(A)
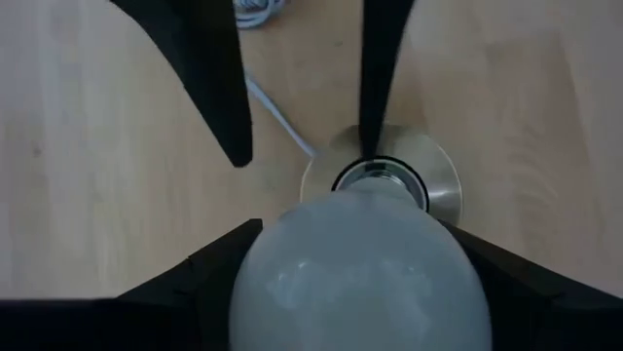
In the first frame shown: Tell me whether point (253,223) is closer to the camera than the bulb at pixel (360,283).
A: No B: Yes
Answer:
A
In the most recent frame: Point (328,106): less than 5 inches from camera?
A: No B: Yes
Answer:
A
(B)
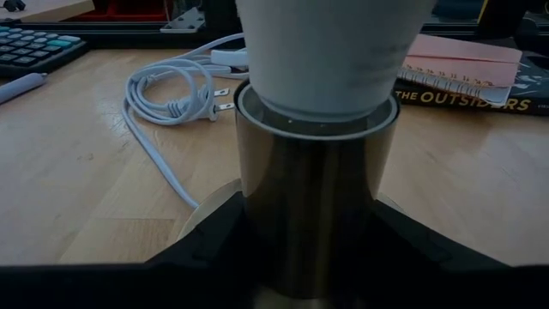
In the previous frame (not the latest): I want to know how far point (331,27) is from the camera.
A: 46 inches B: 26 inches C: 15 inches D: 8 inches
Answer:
D
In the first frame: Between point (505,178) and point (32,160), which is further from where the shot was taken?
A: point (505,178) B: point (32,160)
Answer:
B
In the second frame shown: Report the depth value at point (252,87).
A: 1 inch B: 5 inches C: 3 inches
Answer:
C
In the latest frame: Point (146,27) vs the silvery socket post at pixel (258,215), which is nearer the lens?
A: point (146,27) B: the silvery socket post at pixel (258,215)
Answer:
B
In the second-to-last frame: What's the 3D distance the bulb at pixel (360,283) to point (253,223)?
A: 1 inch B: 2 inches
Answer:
B
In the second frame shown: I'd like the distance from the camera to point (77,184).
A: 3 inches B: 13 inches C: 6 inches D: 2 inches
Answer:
C
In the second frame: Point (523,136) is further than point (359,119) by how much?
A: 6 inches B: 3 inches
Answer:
A
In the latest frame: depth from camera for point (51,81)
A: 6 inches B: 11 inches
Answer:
B
